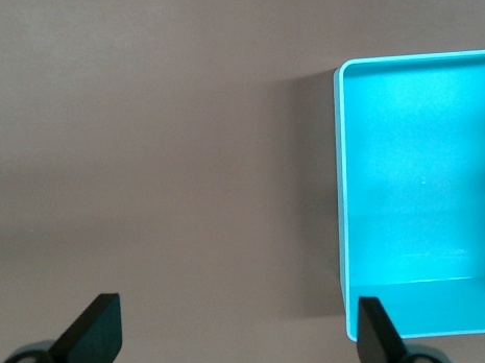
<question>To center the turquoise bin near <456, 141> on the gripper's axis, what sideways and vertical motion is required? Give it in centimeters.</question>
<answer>right: 25.3 centimeters and up: 4.0 centimeters</answer>
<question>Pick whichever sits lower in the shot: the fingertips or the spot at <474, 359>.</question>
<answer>the spot at <474, 359></answer>
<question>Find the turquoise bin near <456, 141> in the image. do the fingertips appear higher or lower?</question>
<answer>lower</answer>
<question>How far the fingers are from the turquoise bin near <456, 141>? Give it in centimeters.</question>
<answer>43.9 centimeters</answer>
